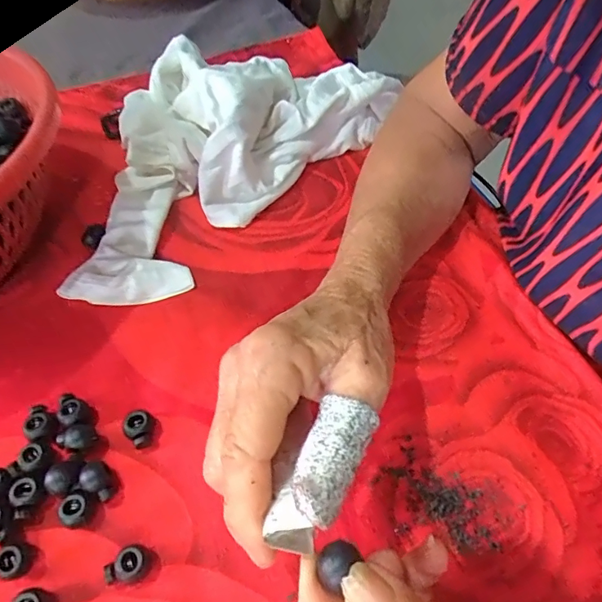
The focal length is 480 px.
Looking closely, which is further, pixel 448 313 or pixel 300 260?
pixel 300 260

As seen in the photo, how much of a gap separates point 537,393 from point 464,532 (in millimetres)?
85

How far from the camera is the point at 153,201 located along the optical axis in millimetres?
343

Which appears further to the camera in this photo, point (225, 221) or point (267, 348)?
point (225, 221)

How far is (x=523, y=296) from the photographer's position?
11.26 inches

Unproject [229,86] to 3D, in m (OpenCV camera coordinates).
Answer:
(-0.049, -0.149, 0.335)

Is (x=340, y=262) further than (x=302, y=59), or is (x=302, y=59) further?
(x=302, y=59)

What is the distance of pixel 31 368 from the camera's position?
27.3 cm

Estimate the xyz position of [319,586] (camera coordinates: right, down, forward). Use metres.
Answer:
(0.006, 0.094, 0.158)

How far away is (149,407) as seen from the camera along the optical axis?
25.8 centimetres

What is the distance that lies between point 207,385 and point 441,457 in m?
0.130

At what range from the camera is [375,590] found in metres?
0.153

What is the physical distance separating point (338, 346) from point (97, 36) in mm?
419

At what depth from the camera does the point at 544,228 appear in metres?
0.279

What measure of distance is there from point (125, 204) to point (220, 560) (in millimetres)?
238

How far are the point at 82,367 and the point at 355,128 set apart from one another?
0.273 metres

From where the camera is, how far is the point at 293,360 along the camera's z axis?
0.614 ft

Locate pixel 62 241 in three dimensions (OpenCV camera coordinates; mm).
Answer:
(-170, -43, 343)

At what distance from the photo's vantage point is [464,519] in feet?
0.747

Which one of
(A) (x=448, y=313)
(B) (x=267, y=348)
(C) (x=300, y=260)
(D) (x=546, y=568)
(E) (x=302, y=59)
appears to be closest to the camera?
(B) (x=267, y=348)

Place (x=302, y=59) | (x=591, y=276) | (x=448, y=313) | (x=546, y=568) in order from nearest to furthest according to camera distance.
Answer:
(x=546, y=568)
(x=591, y=276)
(x=448, y=313)
(x=302, y=59)

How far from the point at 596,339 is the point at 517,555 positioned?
0.112 meters

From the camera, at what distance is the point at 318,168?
1.246 ft
